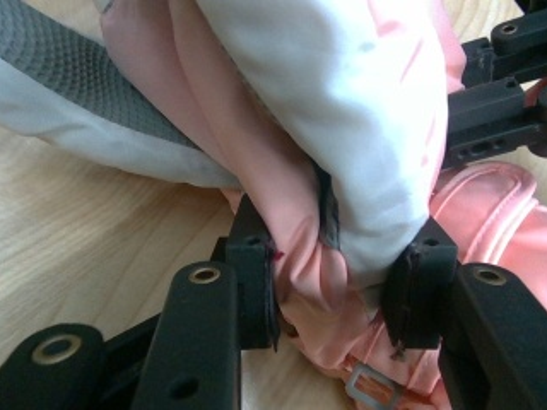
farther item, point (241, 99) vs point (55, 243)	point (55, 243)
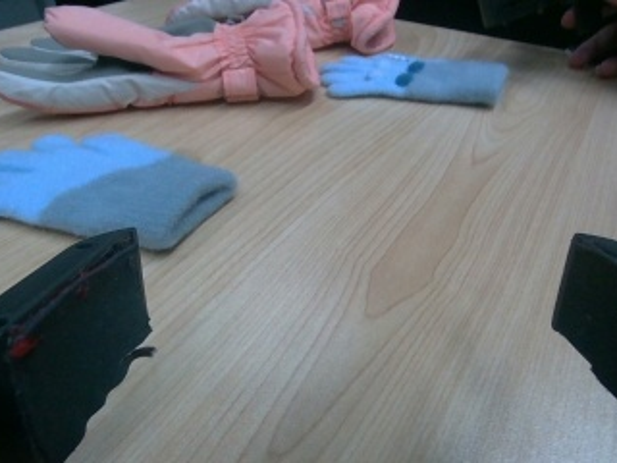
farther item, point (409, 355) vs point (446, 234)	point (446, 234)
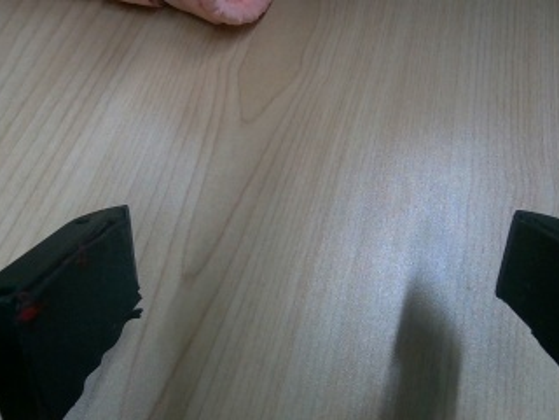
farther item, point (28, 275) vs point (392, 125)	point (392, 125)
